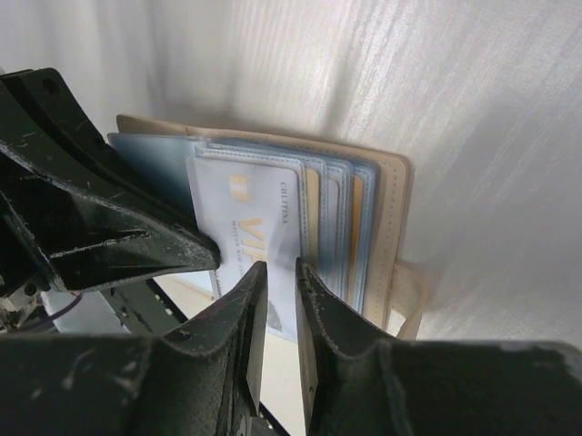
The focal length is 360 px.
Is the card holder at <395, 290> within the 2 cm mark from the gripper's fingertips when measured in a straight line? Return a boolean.

False

Regarding the picture, is the thin silver-white rectangular VIP card at <245, 202> down or up from the card holder at <395, 290>?

up

Going by the photo, to move the thin silver-white rectangular VIP card at <245, 202> to where the card holder at <395, 290> is, would you go right or left?

right

After a forward step of 5.4 cm, would the gripper's fingertips sit short of the thin silver-white rectangular VIP card at <245, 202>? Return a boolean.

False

